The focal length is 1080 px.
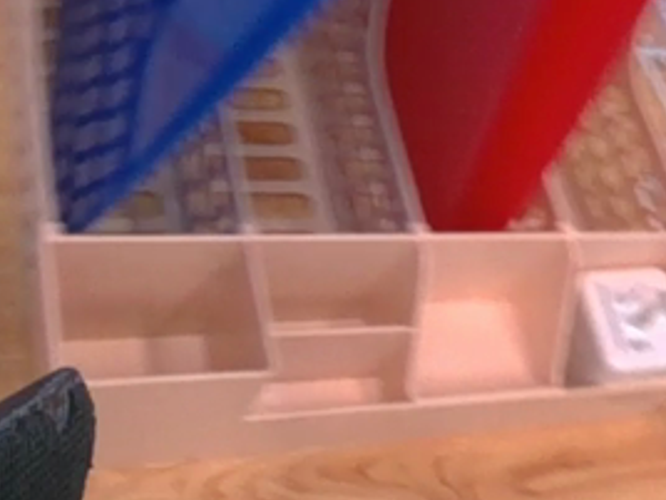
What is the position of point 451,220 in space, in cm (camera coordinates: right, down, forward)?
(5.6, -1.4, 50.4)

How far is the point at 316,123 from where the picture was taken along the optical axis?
0.606 meters

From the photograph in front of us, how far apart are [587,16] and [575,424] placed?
25.3cm

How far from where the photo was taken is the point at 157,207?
54.7 centimetres

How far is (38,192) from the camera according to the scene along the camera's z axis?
447mm

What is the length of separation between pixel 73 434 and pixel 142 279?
0.320 metres

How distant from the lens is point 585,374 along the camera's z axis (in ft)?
1.743

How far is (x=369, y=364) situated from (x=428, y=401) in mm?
35

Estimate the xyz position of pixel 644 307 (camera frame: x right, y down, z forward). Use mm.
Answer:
(160, 29, 539)

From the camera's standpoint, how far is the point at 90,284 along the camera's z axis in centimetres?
45.7

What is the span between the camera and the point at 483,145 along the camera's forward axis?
459 millimetres

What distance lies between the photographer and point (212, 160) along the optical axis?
1.646ft

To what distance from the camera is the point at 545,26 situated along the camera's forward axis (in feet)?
1.301

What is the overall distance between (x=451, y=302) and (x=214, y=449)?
14.5cm

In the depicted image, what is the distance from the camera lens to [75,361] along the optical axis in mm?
487

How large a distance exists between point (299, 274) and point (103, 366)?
9.8 centimetres

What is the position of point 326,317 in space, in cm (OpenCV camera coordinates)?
(-0.2, 3.3, 52.2)

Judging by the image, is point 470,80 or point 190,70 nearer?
point 190,70

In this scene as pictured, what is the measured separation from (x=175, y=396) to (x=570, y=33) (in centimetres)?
20.5
